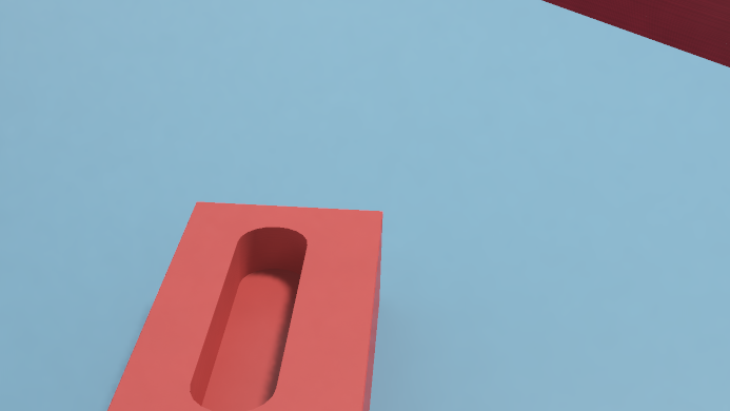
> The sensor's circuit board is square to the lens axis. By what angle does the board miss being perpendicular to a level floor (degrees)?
28
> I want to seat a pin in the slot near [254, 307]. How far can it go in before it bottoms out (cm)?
2.6
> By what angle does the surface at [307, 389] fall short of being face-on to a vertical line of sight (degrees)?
0
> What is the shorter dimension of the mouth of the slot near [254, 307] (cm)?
3.7
